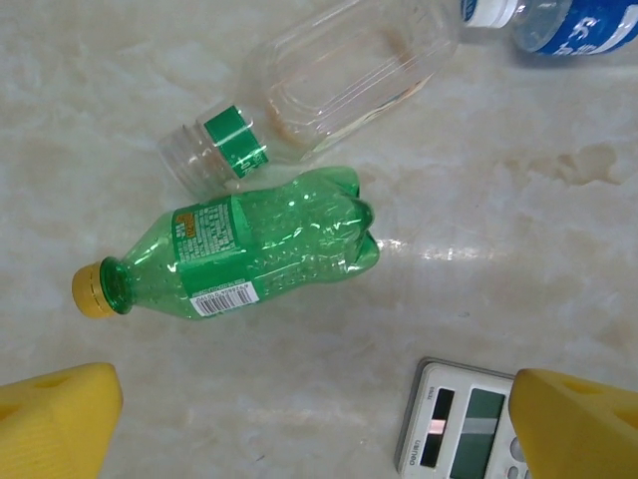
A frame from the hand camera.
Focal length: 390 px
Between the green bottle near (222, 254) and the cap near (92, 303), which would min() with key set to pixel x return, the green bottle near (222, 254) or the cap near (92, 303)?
the cap
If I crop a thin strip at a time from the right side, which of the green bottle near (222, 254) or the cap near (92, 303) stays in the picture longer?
the cap
